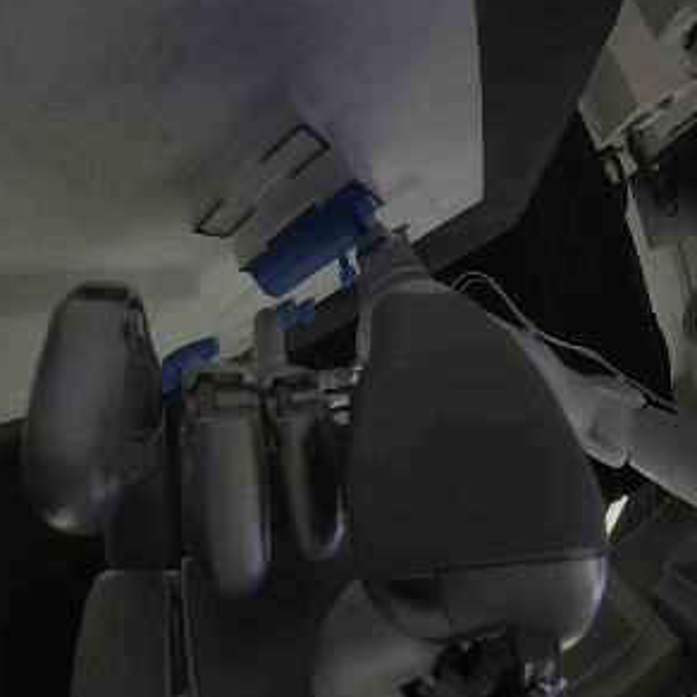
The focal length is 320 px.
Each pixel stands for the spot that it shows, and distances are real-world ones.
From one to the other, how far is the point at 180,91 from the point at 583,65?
22.5 centimetres

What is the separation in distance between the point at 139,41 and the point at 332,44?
55 millimetres

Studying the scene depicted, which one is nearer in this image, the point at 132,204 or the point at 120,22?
the point at 120,22

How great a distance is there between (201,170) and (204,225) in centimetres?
1.7

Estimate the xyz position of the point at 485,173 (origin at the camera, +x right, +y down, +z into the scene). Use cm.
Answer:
(11.9, -12.0, 24.6)

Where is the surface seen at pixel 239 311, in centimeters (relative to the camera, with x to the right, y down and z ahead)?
(-9.3, -2.5, 26.6)

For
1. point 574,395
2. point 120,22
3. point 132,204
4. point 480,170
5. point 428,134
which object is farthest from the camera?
point 574,395

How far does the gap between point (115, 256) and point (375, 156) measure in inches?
5.04

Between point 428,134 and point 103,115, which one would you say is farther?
point 428,134

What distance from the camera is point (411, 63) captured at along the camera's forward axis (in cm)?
9.9

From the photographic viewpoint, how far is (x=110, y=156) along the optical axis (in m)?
0.073

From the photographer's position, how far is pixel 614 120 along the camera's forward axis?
949mm

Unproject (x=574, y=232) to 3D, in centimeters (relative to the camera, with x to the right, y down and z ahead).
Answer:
(92.9, -37.2, 109.5)

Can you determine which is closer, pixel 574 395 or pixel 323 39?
pixel 323 39

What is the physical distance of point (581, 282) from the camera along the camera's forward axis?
3.629 ft

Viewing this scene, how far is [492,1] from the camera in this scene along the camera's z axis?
0.082 metres

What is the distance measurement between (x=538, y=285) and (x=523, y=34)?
4.327 ft

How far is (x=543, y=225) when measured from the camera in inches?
45.60

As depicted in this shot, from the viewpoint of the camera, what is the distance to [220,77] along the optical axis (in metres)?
0.072

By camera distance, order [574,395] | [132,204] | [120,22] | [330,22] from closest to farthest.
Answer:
1. [120,22]
2. [330,22]
3. [132,204]
4. [574,395]

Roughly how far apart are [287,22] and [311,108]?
0.102 feet

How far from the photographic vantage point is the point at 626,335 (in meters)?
1.019

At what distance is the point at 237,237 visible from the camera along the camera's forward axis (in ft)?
0.424
